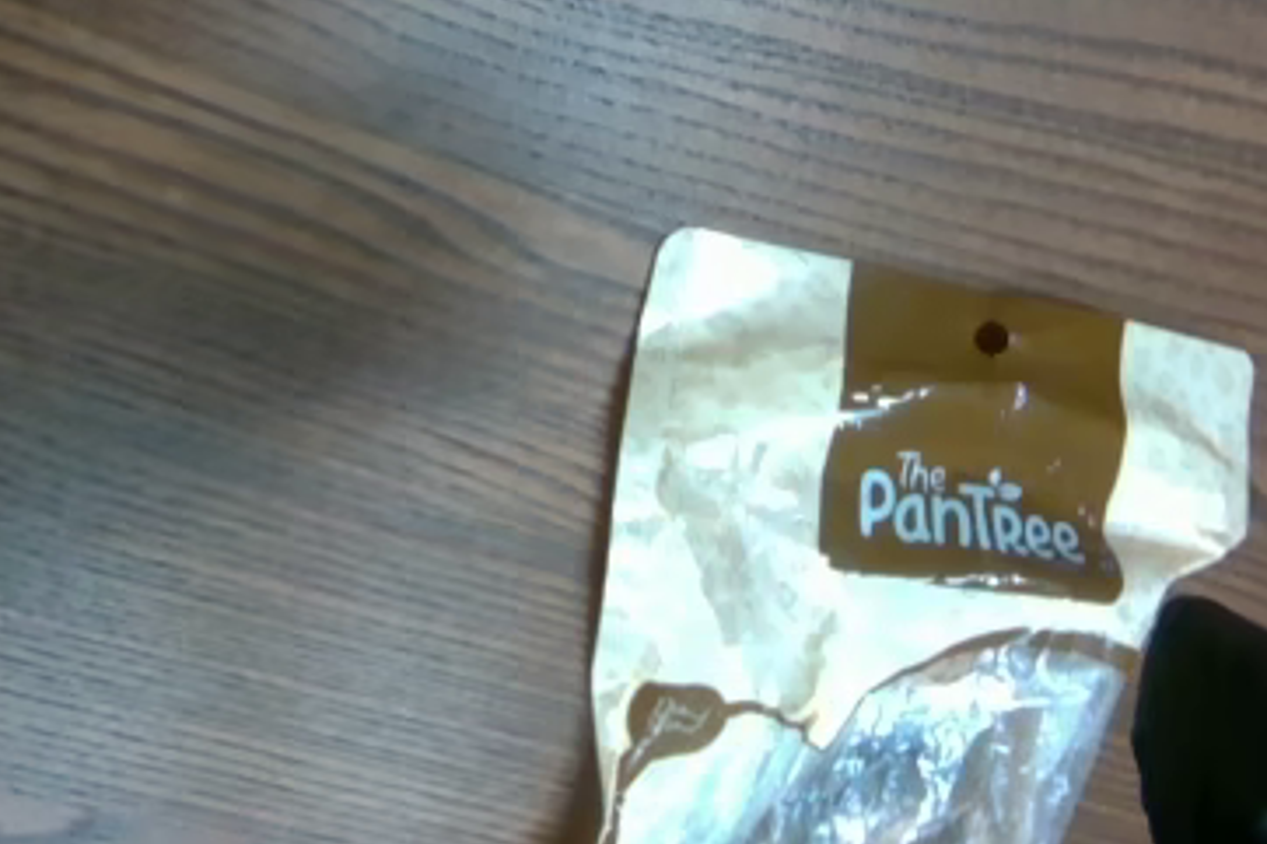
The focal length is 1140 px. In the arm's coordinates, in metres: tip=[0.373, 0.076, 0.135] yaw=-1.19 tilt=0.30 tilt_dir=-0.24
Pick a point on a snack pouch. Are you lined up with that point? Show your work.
Snack pouch: pixel (932, 460)
Going straight down, the gripper lands at: (389, 277)
Offset right in the image ~ 0.121 m
Offset up in the image ~ -0.044 m
Image right, in the arm's axes = (cos(yaw), sin(yaw)) = (cos(-1.19), sin(-1.19)) = (0.372, -0.928)
Image up, in the arm's axes = (-sin(yaw), cos(yaw)) = (0.928, 0.372)
Move = offset right * image right + offset up * image up = 0.121 * (0.372, -0.928) + (-0.044) * (0.928, 0.372) = (0.004, -0.129) m
Goal = tip + move = (0.373, 0.076) + (0.004, -0.129) = (0.377, -0.053) m
Length of the move = sqrt(0.004**2 + (-0.129)**2) = 0.129 m
Lined up (within 0.02 m)? 0.129 >= 0.02, so no
